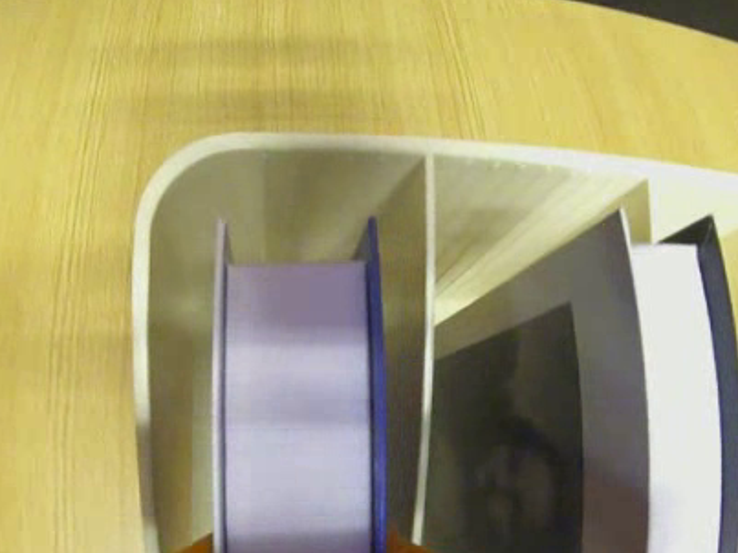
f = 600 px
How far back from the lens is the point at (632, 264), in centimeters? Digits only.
12.8
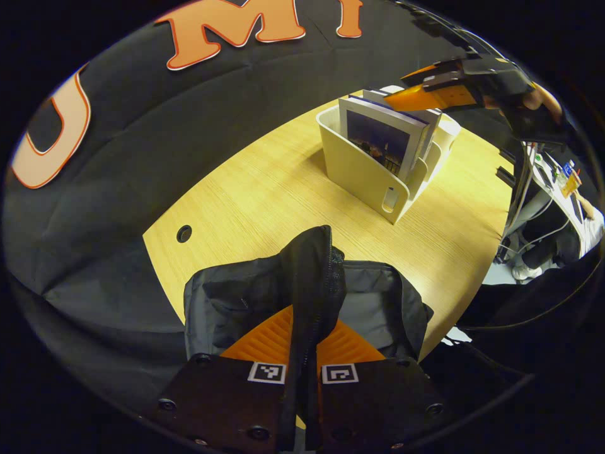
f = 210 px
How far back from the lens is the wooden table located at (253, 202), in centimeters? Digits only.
50.2
